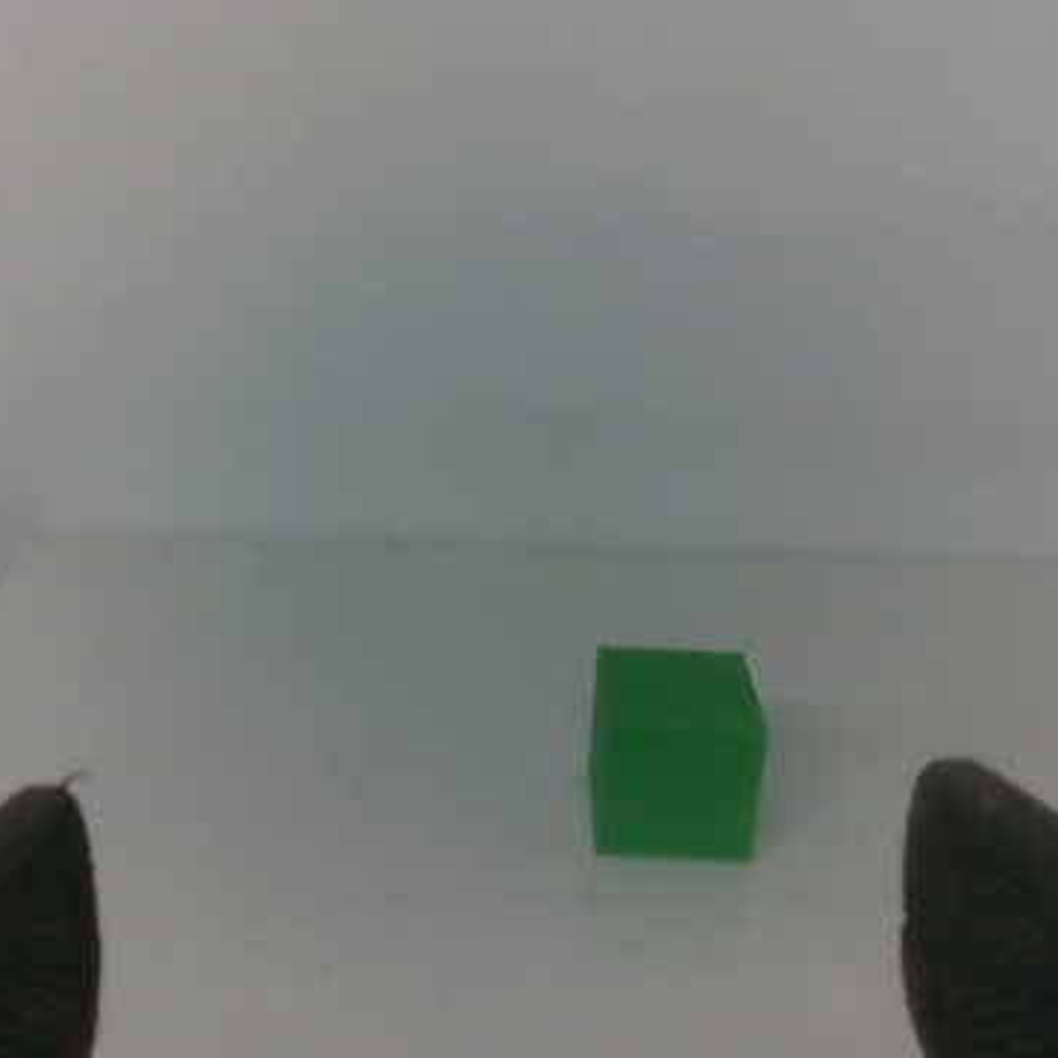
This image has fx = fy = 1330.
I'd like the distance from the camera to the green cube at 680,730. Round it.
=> Roughly 42 cm.
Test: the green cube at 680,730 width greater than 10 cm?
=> no
